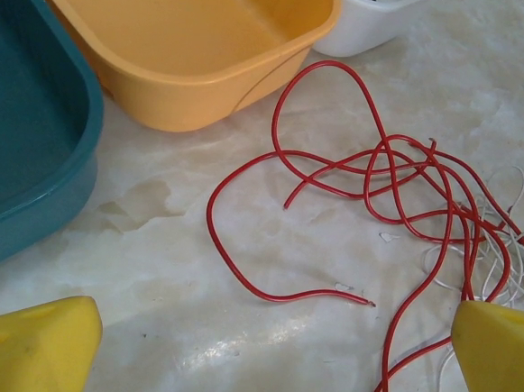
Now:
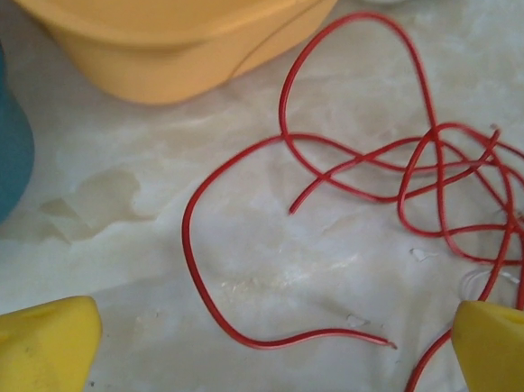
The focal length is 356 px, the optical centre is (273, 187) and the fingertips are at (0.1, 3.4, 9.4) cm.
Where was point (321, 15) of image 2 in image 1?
[296, 66]
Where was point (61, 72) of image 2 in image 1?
[107, 112]
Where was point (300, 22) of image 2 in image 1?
[281, 70]
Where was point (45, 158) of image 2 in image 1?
[102, 172]
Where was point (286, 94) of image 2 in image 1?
[275, 121]
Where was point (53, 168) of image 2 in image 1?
[107, 180]
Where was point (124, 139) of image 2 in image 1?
[157, 158]
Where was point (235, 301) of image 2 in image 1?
[249, 272]
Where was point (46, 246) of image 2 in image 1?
[104, 235]
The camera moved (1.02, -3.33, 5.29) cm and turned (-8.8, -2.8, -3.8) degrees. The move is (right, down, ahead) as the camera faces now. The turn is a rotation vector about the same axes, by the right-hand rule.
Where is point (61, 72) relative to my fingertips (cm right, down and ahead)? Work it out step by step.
Same point in image 1: (107, 112)
Lens distortion: small
Corrected for the turn = (107, 112) rotated by (8.8, 2.8, 3.8) degrees = (128, 44)
Shift in x = 128 - 61 = 67 px
Pixels from centre = 128 - 273 = -145 px
Depth = (focal length * move right - pixels from centre * move ahead) / shift = (356 * 1.02 - (-145) * 5.29) / 67 = (363.12 - (-767.05)) / 67 = 1130.17 / 67 = 16.9 cm
Right of the camera = (x - centre x) * depth / focal length = (61 - 273) * 16.9 / 356 = -10.1 cm
Down from the camera = (y - centre y) * depth / focal length = (72 - 187) * 16.9 / 356 = -5.5 cm
Offset = (right, down, depth) - fingertips = (-10.1, -5.5, 16.9) - (0.1, 3.4, 9.4) = (-10.2, -8.9, 7.5) cm
Is that point where the fingertips would close? no
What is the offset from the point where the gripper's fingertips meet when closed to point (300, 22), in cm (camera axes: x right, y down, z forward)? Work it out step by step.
Same point in image 1: (281, 70)
Lens distortion: small
Corrected for the turn = (281, 70) rotated by (8.8, 2.8, 3.8) degrees = (310, 7)
Shift in y = 7 - 22 = -15 px
Pixels from centre = 7 - 187 = -180 px
Depth = (focal length * move down - pixels from centre * move ahead) / shift = (356 * (-3.33) - (-180) * 5.29) / (-15) = (-1185.48 - (-952.2)) / (-15) = -233.28 / (-15) = 15.6 cm
Right of the camera = (x - centre x) * depth / focal length = (300 - 273) * 15.6 / 356 = 1.2 cm
Down from the camera = (y - centre y) * depth / focal length = (22 - 187) * 15.6 / 356 = -7.2 cm
Offset = (right, down, depth) - fingertips = (1.2, -7.2, 15.6) - (0.1, 3.4, 9.4) = (1.1, -10.6, 6.2) cm
Is that point where the fingertips would close? no
